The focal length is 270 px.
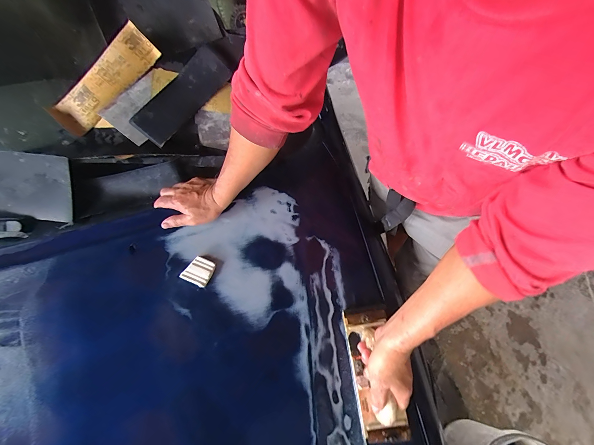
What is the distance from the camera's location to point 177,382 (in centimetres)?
47.0

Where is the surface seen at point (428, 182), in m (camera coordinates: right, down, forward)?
(0.179, -0.054, 0.364)

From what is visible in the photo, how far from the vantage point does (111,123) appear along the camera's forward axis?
22.94 inches

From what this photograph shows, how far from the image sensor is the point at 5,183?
586mm

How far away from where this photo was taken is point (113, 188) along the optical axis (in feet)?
1.952

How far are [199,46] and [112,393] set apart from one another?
708 mm

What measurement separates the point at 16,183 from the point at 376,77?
762mm

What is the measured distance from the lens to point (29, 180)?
0.579 m

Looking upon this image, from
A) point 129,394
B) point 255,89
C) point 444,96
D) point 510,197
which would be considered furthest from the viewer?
point 129,394

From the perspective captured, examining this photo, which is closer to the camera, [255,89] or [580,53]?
[580,53]

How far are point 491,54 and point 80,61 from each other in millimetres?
725

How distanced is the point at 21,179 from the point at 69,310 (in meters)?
0.311

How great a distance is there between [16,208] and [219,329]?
21.50 inches

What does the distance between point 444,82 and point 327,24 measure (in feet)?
0.469

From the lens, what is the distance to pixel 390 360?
41.2 cm

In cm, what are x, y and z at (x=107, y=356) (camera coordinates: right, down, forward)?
(-34.4, 24.4, 48.2)

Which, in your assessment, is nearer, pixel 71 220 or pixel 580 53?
pixel 580 53

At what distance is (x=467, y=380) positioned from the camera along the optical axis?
1.634 metres

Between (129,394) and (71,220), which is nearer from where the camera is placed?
(129,394)

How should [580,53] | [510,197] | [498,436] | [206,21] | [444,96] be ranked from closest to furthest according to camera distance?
1. [580,53]
2. [444,96]
3. [510,197]
4. [206,21]
5. [498,436]

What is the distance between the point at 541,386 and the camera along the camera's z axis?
1622mm

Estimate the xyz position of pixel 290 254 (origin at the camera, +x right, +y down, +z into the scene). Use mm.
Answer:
(-14, 65, 551)

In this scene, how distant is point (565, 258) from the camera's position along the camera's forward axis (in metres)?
0.266
